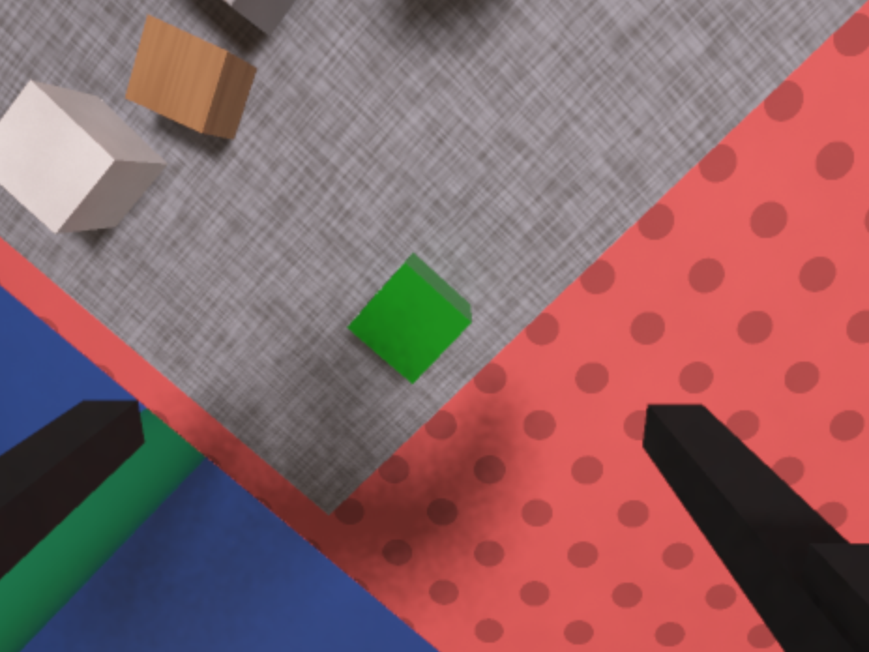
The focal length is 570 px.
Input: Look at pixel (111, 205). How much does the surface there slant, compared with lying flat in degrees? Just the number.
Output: 90
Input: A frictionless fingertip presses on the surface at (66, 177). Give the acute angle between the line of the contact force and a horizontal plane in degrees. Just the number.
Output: 90
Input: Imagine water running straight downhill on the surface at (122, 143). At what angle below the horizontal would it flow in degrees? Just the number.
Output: 90
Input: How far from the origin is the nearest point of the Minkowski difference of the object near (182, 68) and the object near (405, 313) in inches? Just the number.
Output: 3.5
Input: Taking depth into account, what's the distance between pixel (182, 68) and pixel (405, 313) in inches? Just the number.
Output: 4.8
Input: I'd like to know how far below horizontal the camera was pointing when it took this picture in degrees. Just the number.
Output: 76
